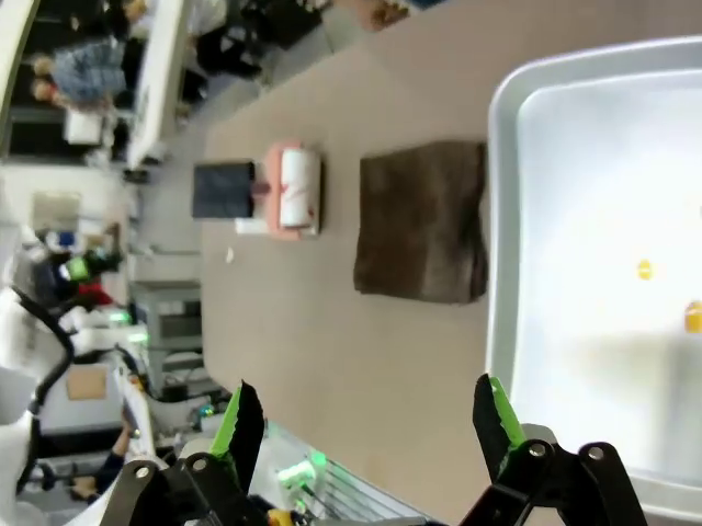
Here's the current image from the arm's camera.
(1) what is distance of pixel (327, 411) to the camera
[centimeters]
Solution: Somewhere near 55 centimeters.
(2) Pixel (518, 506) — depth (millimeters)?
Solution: The camera is 77 millimeters from pixel (518, 506).
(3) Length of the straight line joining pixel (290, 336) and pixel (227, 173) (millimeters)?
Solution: Roughly 266 millimeters.
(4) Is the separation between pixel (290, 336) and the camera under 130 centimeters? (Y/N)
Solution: Y.
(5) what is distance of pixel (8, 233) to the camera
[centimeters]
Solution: I'd estimate 398 centimeters.
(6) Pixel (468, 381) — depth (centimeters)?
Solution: It's 37 centimeters away.
